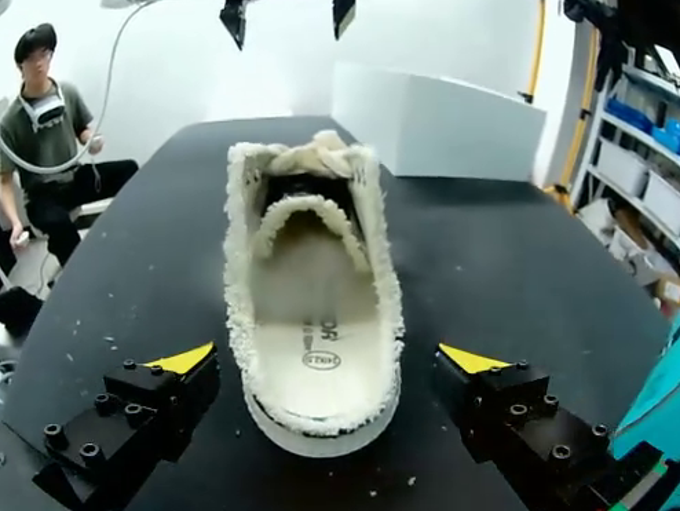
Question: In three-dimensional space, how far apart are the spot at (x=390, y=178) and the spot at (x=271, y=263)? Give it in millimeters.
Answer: approximately 259 millimetres

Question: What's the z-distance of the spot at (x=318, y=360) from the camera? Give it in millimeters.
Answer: approximately 128 millimetres

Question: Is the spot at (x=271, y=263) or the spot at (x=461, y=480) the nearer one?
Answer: the spot at (x=461, y=480)

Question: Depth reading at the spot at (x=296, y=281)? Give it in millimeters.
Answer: approximately 164 millimetres

